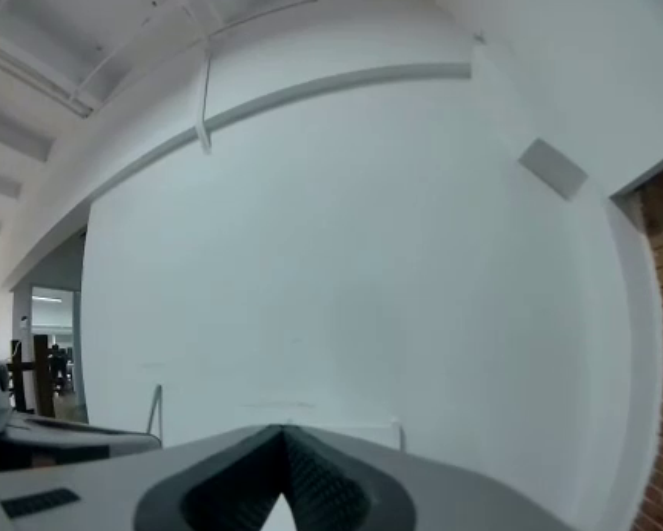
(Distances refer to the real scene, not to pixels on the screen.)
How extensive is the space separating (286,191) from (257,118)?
0.431 meters

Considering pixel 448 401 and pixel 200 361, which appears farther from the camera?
pixel 200 361

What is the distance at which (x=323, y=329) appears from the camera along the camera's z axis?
2.176 ft

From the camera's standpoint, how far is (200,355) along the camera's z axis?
69.1 cm

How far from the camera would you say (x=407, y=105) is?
836 mm

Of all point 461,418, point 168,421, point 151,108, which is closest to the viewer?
point 461,418

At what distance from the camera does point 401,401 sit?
58.0 cm

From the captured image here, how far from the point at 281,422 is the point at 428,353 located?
48.5cm

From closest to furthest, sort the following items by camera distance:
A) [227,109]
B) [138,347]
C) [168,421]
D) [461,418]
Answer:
1. [461,418]
2. [168,421]
3. [138,347]
4. [227,109]

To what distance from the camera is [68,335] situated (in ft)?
7.733

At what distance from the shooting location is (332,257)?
2.354 ft

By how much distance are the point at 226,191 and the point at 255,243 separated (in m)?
0.276

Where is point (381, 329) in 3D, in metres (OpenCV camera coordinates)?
(0.144, 0.175, 0.643)

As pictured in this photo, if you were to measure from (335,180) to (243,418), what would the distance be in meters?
0.853

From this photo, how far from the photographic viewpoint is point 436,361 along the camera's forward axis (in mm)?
600

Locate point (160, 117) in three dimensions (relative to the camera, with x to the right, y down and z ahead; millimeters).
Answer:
(-893, -882, 1007)

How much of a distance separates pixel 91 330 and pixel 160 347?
24.16 inches

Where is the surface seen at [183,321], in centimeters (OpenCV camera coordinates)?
(-54.9, 19.7, 73.4)

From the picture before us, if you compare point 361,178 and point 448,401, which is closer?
point 448,401

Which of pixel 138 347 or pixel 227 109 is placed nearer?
pixel 138 347

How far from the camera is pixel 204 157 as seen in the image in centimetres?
91.9

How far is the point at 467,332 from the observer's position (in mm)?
611

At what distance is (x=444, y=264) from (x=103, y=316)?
149.5 centimetres
